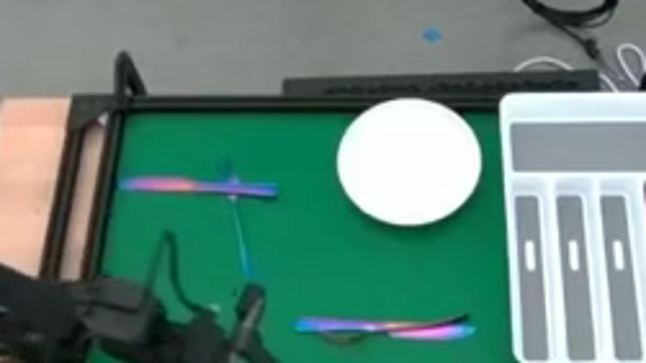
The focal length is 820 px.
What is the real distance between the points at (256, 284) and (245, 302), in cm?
2.2
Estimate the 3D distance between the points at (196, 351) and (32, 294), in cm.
18.0
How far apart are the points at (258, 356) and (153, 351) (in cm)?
10.4
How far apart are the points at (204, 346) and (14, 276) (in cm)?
20.0
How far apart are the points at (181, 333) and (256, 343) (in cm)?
7.5
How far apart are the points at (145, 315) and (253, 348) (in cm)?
12.1
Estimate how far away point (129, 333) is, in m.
0.75
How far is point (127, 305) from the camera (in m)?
0.76
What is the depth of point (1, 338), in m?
0.88
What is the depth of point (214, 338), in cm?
77.5
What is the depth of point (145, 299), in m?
0.76
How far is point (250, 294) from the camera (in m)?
0.84
